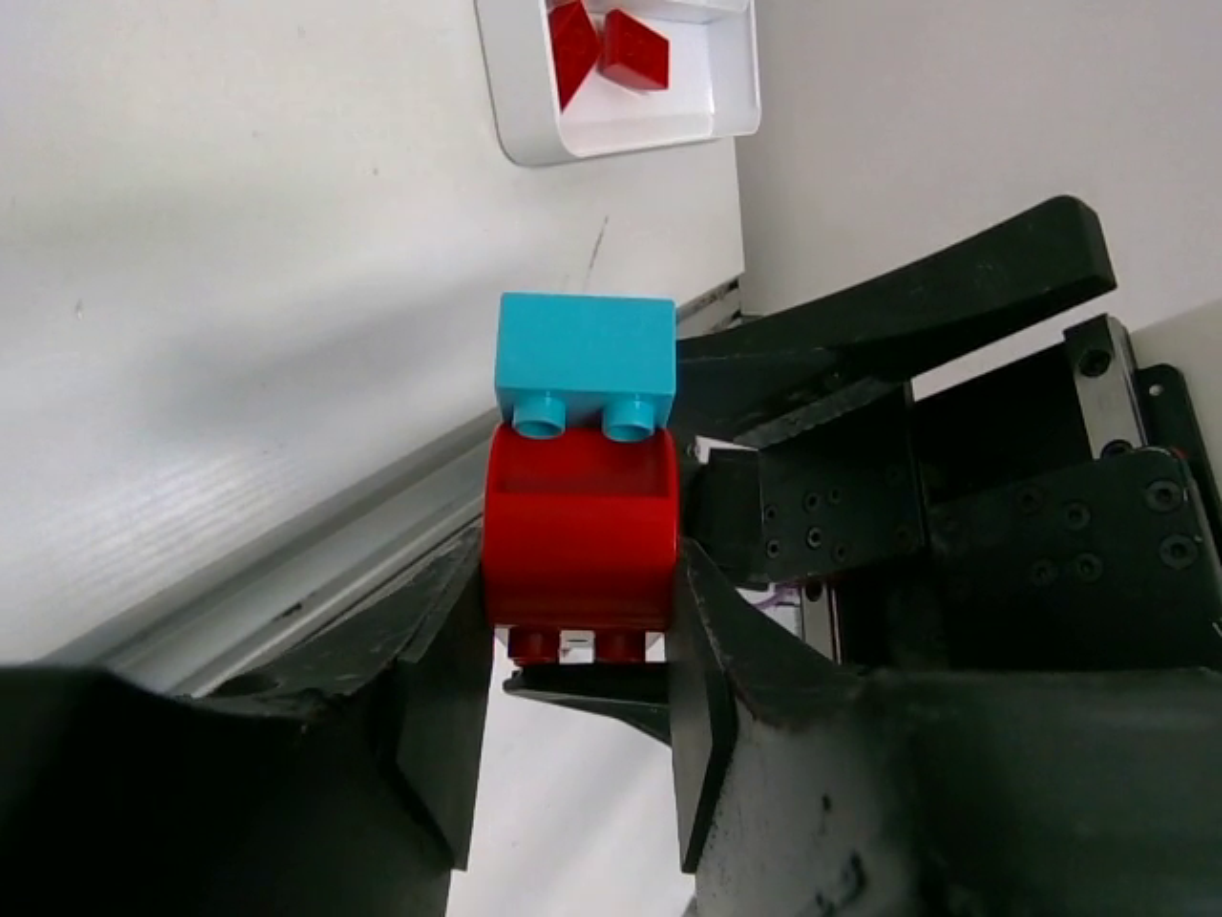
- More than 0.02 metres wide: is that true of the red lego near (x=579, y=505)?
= yes
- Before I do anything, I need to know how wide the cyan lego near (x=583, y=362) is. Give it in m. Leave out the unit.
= 0.031
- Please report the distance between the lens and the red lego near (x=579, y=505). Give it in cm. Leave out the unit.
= 13.3
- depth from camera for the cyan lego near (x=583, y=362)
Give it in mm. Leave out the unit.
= 131
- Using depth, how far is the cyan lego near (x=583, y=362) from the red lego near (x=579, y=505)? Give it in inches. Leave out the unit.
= 1.0
